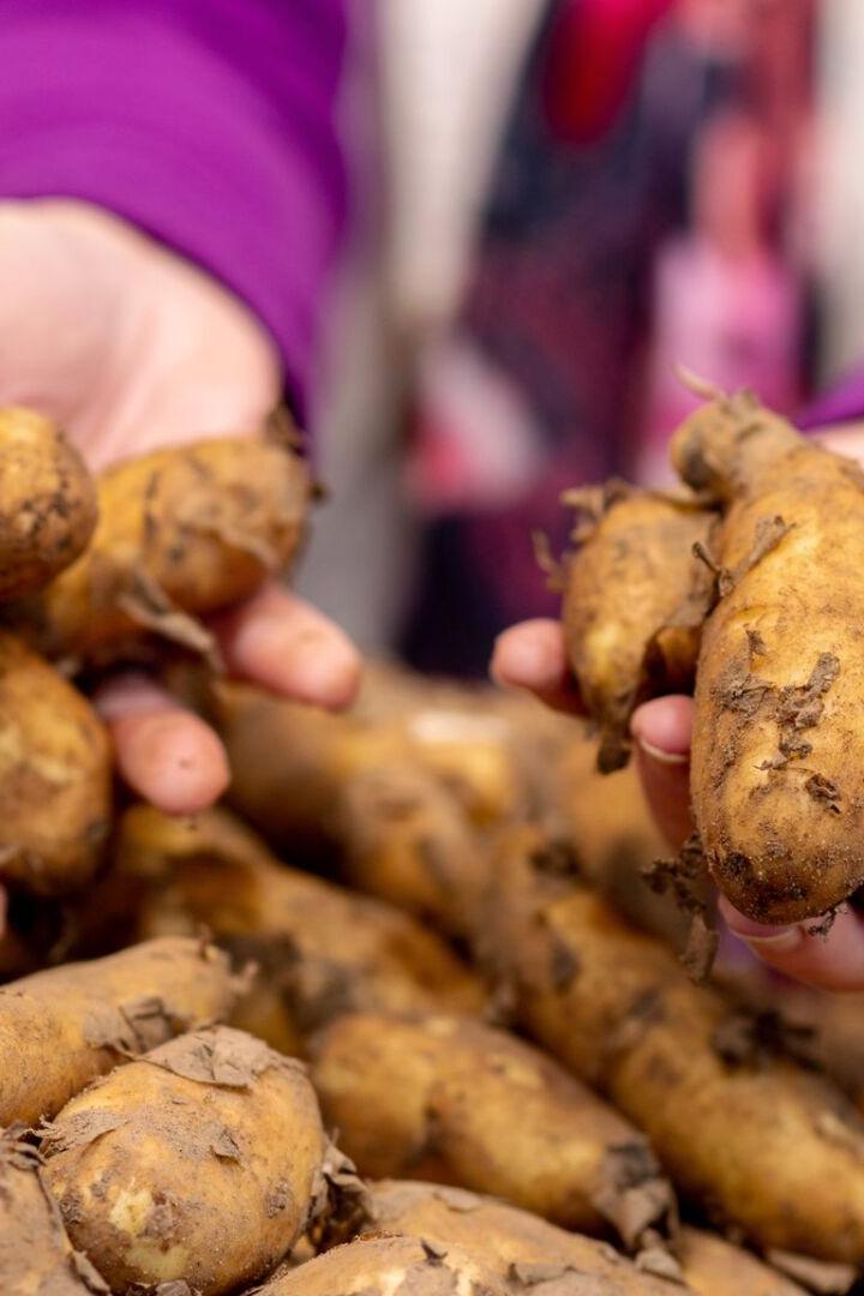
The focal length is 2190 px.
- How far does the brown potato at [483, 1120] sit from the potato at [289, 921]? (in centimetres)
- Somewhere around 8.8 centimetres.
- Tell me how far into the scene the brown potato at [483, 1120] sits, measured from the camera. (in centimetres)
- Looks like 46.2 centimetres.
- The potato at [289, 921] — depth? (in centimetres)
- I'd say 53.0 centimetres.
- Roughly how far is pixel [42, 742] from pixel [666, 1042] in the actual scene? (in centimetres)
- Around 15.1 centimetres, point to point.
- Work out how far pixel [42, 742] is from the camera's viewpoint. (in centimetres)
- Roughly 47.7 centimetres from the viewpoint.
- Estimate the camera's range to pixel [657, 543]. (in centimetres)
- I'd estimate 46.5 centimetres.
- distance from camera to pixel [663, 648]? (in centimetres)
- That's 44.7 centimetres.
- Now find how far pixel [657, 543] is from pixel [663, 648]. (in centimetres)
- Just about 2.9 centimetres.
